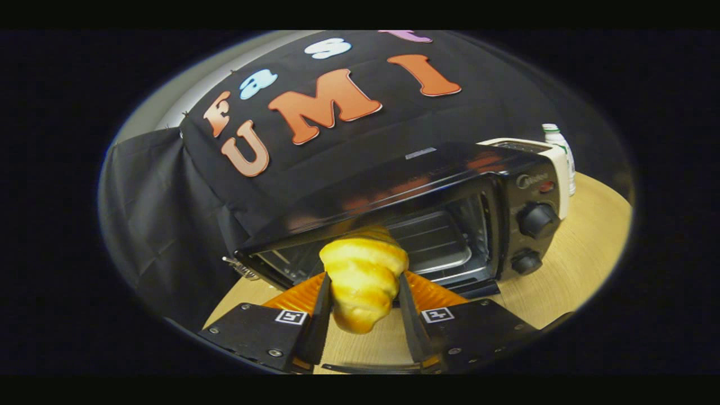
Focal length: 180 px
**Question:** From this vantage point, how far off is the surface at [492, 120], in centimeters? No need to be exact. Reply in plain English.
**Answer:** The estimated depth of the surface at [492, 120] from the camera is 48 cm.

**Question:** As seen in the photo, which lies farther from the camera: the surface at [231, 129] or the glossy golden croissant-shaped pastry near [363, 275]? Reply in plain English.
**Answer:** Seen from the camera, of the surface at [231, 129] and the glossy golden croissant-shaped pastry near [363, 275] the further one is the surface at [231, 129].

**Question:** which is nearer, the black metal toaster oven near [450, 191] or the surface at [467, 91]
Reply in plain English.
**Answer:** Between the black metal toaster oven near [450, 191] and the surface at [467, 91], the one that comes first in depth is the black metal toaster oven near [450, 191].

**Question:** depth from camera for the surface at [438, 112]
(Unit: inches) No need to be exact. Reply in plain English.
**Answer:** From the lens, the surface at [438, 112] is about 20 in away.

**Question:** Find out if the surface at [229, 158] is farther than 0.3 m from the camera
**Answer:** yes

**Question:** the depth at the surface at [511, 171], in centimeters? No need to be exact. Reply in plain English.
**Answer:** In camera coordinates, the surface at [511, 171] has a depth of 8 cm.

